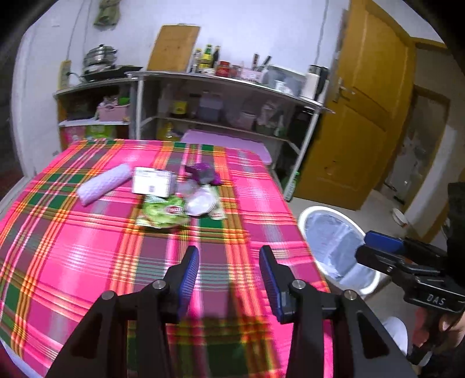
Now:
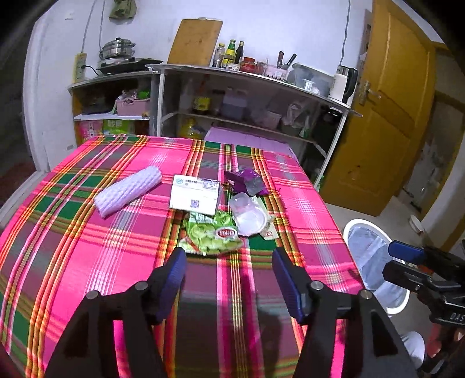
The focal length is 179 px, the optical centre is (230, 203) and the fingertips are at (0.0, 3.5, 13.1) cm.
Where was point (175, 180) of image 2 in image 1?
[137, 171]
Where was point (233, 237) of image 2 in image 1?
[179, 212]
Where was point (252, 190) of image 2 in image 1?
[205, 179]
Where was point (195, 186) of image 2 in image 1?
[152, 174]
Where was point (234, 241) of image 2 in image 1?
[180, 216]
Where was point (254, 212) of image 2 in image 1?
[204, 197]
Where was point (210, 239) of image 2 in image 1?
[161, 215]
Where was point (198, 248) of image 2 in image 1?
[152, 223]
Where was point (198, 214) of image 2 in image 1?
[154, 196]
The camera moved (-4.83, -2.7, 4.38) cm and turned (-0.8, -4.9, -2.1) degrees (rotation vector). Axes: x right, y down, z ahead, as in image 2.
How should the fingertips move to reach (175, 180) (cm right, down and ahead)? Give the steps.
Match in image 1: (137, 171)
Lens distortion: too large to triangulate
Depth: about 18.4 cm
Right of the camera: about -5.9 cm
Down from the camera: about -2.4 cm
Offset = (right, down, depth) - fingertips = (-5.9, -2.4, 18.4) - (0.0, 3.5, 13.1) = (-5.9, -5.9, 5.3) cm
Between the fingers? no
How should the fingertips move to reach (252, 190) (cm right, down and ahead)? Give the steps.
Match in image 1: (205, 179)
Lens distortion: small
With the camera's turn undone = (205, 179) rotated by (0.8, 4.9, 2.1) degrees = (221, 176)
Disparity in x = 221 - 252 = -31 px
Pixels from centre = 221 - 230 = -9 px
Depth = (focal length * move right - pixels from centre * move ahead) / disparity = (179 * (-4.83) - (-9) * 4.38) / (-31) = (-864.57 - (-39.42)) / (-31) = -825.15 / (-31) = 26.6 cm
Right of the camera = (x - centre x) * depth / focal length = (252 - 230) * 26.6 / 179 = 3.3 cm
Down from the camera = (y - centre y) * depth / focal length = (190 - 203) * 26.6 / 179 = -1.9 cm
Offset = (right, down, depth) - fingertips = (3.3, -1.9, 26.6) - (0.0, 3.5, 13.1) = (3.3, -5.4, 13.5) cm
Between the fingers? no
